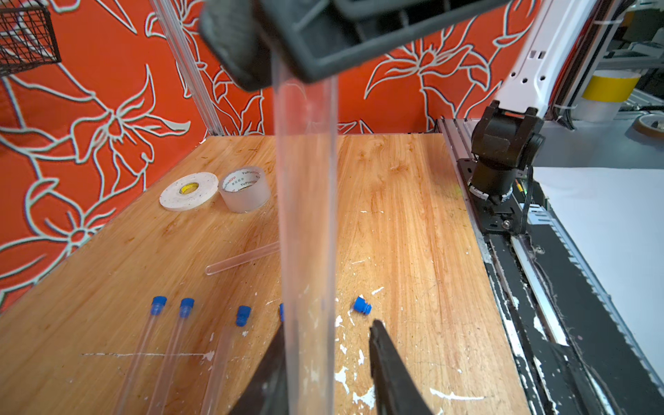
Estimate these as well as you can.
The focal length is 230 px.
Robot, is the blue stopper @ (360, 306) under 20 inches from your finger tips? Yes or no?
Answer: yes
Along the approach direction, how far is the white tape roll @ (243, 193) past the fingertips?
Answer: 34.4 centimetres
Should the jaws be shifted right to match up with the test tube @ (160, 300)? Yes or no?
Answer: no
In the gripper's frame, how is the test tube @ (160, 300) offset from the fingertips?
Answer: left by 25.3 centimetres, down by 18.2 centimetres, forward by 17.6 centimetres
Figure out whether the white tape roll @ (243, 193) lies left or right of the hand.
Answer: left
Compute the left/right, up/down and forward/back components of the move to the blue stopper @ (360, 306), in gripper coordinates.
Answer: right by 3.1 centimetres, down by 15.8 centimetres, forward by 14.6 centimetres
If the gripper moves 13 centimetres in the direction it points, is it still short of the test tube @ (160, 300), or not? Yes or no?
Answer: yes
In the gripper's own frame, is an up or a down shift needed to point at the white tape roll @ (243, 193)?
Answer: down
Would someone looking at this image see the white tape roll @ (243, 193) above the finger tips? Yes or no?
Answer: yes
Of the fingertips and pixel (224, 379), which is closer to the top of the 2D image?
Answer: the fingertips
